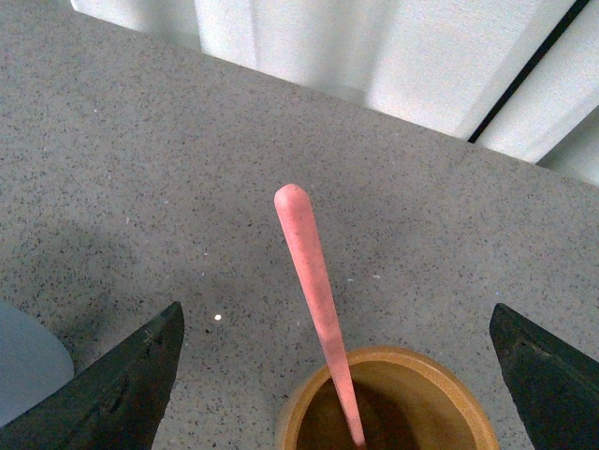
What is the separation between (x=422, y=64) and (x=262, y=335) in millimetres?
263

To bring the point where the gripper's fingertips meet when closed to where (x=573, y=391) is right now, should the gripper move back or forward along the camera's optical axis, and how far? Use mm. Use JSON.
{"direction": "back", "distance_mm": 27}

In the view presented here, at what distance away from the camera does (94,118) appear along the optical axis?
339mm

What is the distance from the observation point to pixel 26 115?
0.334 meters

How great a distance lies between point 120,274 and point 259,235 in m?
0.108

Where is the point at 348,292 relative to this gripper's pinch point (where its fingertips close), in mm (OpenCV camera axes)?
(29, 26, 187)

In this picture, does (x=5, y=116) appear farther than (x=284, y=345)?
Yes

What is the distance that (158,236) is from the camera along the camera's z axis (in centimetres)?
29.3

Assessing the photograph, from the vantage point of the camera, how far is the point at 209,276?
283mm

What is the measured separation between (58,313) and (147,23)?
0.320 meters

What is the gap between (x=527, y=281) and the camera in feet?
1.008

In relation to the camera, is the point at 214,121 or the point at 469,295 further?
the point at 214,121

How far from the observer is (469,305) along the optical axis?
292mm

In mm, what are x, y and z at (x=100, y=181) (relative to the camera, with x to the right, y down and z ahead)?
(-168, -41, 311)

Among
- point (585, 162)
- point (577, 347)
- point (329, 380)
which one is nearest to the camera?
point (329, 380)

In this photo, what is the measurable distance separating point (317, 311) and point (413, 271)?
8.08 inches

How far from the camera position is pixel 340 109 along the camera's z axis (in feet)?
1.224

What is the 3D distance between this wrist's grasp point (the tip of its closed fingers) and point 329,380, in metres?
0.063

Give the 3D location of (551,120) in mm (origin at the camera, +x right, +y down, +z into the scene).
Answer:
(217, -94, 319)

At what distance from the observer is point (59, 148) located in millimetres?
321

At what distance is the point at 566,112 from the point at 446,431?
0.286 meters

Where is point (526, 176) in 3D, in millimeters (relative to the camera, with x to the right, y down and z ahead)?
(218, -51, 357)

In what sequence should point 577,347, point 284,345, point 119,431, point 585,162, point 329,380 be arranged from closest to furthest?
point 119,431 → point 329,380 → point 284,345 → point 577,347 → point 585,162

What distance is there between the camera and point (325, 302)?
11.3 cm

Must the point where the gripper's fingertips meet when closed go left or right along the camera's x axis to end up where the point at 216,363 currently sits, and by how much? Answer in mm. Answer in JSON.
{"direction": "left", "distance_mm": 66}

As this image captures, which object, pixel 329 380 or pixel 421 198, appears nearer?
pixel 329 380

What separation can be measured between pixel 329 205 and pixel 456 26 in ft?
0.553
